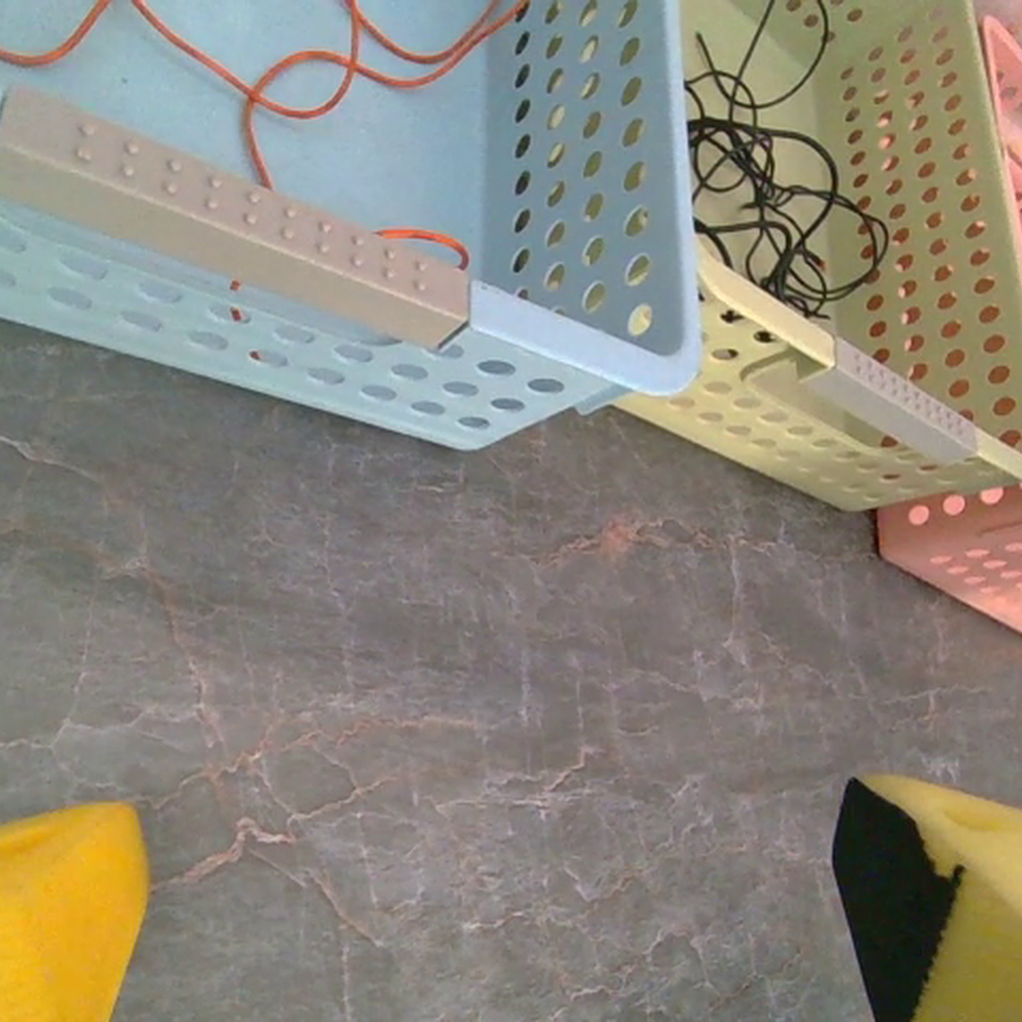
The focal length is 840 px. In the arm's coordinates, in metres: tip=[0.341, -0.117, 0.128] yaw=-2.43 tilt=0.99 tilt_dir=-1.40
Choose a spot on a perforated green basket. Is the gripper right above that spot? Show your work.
Perforated green basket: at (914, 258)
Spot straight below the gripper: (167, 819)
Error right in the picture ≈ 0.296 m
Error up in the picture ≈ 0.241 m
Picture right, in the arm's axes = (cos(yaw), sin(yaw)) = (cos(-2.43), sin(-2.43)) = (-0.757, -0.653)
Picture up, in the arm's axes = (-sin(yaw), cos(yaw)) = (0.653, -0.757)
Move = error right × picture right + error up × picture up = 0.296 × (-0.757, -0.653) + 0.241 × (0.653, -0.757) = (-0.067, -0.376) m
Goal = tip + move = (0.341, -0.117) + (-0.067, -0.376) = (0.274, -0.493) m
Distance to move = √((-0.067)² + (-0.376)²) = 0.382 m
Lined up (within 0.02 m)? 0.382 ≥ 0.02, so no
